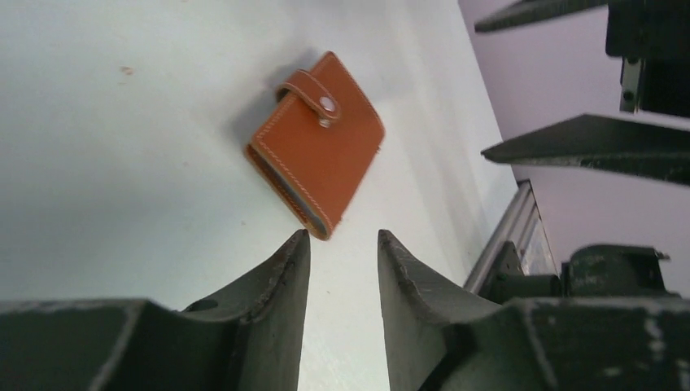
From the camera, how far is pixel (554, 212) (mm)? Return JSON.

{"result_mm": 634}

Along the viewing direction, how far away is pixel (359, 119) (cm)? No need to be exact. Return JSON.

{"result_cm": 24}

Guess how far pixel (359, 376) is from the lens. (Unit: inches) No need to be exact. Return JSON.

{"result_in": 9}

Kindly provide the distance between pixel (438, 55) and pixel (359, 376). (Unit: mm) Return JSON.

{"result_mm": 374}

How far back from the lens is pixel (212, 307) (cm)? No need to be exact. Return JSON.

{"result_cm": 7}

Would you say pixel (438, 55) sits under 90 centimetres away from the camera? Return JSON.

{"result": true}

